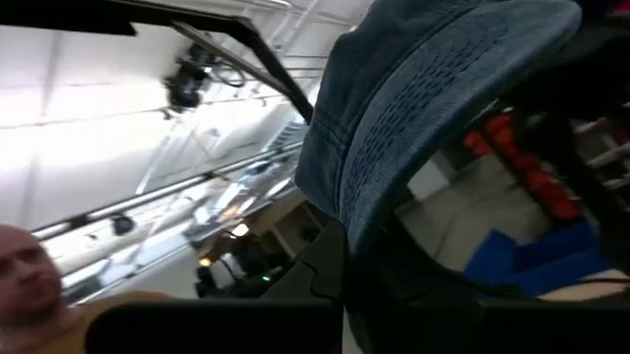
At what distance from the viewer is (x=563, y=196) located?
2.26m

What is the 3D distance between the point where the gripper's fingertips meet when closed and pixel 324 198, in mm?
20

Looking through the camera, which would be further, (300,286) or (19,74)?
(19,74)

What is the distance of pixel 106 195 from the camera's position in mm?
3688

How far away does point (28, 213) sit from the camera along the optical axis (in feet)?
10.31

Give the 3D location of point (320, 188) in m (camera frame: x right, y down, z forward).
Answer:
(0.001, 0.004, 0.123)

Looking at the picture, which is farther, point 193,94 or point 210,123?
point 210,123

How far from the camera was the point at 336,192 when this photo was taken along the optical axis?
0.11 metres

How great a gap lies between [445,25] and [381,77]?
0.02 meters

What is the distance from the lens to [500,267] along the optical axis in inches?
90.34

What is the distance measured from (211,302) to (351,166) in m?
0.07

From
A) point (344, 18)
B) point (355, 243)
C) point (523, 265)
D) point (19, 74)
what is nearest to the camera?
point (355, 243)

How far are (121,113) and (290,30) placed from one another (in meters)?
1.83

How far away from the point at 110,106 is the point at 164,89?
46.7 centimetres

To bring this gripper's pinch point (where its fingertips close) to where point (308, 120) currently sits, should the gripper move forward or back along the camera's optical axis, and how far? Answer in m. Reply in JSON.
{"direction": "forward", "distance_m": 0.692}

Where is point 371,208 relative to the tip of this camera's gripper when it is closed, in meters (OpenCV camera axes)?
(0.004, -0.011, -0.025)

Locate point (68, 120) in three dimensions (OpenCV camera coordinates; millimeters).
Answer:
(-1996, -473, 2519)

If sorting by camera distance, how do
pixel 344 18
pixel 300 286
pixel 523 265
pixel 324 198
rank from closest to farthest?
1. pixel 300 286
2. pixel 324 198
3. pixel 523 265
4. pixel 344 18

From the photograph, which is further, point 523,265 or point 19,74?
point 523,265

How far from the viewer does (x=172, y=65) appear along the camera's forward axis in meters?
2.71

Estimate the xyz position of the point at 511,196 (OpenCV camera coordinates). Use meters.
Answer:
(1.612, 0.141, 2.611)

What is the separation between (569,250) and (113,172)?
164.48 inches

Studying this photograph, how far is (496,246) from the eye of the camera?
2.46m

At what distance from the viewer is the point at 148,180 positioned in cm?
390.6

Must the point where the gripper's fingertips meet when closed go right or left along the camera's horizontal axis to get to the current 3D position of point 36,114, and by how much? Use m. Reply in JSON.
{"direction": "left", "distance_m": 2.074}

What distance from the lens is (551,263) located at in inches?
79.19

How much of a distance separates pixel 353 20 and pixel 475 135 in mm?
2116
